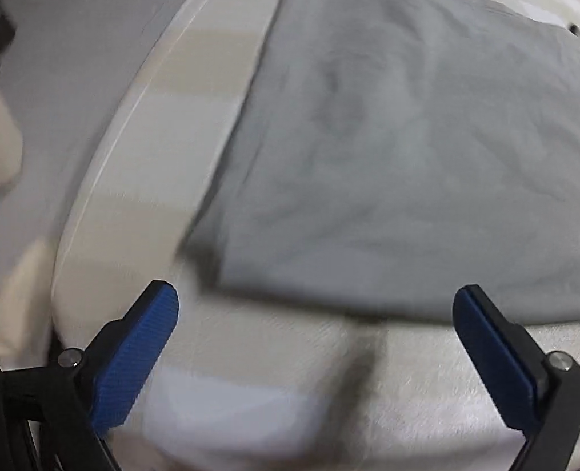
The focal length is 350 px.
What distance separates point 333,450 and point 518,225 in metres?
0.15

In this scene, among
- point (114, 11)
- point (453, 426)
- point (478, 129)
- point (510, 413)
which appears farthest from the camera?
point (114, 11)

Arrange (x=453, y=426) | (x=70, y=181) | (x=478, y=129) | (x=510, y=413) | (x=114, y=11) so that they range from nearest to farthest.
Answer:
(x=510, y=413) → (x=453, y=426) → (x=478, y=129) → (x=70, y=181) → (x=114, y=11)

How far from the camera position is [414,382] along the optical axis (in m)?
0.14

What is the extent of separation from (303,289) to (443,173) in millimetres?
101

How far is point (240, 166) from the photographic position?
18.2 cm

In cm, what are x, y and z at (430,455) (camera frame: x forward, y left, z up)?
(13.1, -6.1, -10.5)

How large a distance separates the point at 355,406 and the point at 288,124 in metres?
0.15

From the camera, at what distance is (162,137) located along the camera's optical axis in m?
0.20

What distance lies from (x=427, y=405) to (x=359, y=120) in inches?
6.21

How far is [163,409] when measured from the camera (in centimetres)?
13.5

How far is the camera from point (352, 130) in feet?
0.62

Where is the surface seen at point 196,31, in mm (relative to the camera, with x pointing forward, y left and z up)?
(251, 81, 167)

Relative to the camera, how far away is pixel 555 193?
18.0 centimetres

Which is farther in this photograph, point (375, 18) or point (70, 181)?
point (70, 181)

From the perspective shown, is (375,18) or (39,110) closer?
(375,18)

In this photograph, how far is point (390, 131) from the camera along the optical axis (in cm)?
19.0

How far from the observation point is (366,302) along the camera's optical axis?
153mm

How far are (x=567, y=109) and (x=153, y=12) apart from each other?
1447mm

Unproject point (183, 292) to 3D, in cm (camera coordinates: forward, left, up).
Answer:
(15.9, 5.0, -2.8)

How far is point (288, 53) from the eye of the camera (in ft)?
0.71

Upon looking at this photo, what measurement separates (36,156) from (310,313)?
41.85 inches
